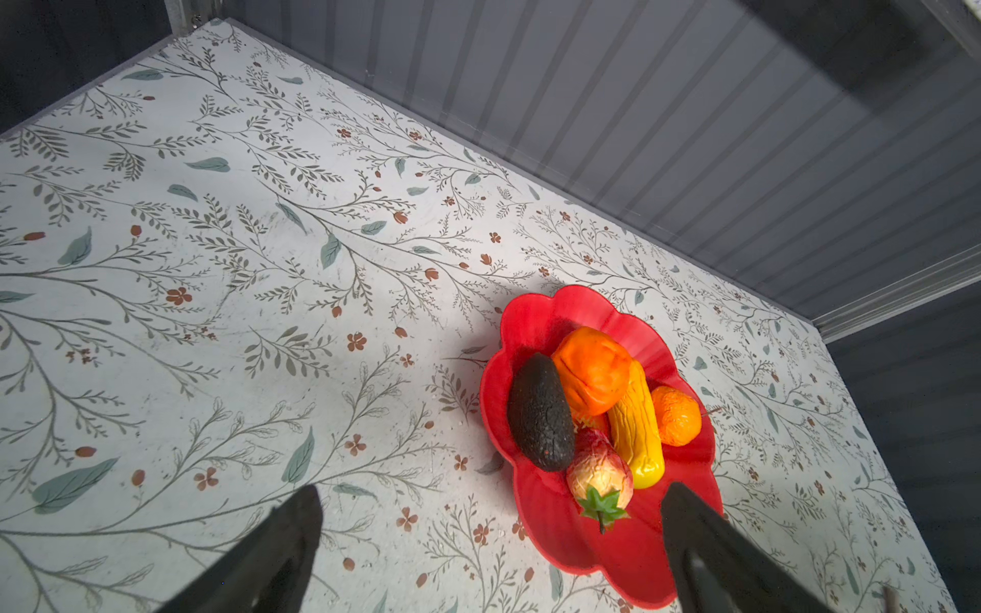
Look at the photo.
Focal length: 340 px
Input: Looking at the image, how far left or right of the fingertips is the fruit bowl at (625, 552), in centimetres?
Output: 10.8 cm to the right
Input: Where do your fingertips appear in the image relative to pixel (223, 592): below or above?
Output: above
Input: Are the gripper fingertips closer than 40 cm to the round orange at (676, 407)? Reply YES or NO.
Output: YES
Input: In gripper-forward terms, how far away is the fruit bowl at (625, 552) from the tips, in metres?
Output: approximately 0.099 m
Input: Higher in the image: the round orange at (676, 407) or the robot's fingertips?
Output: the round orange at (676, 407)
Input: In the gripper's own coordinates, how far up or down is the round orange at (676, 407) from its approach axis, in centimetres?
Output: 14.2 cm down
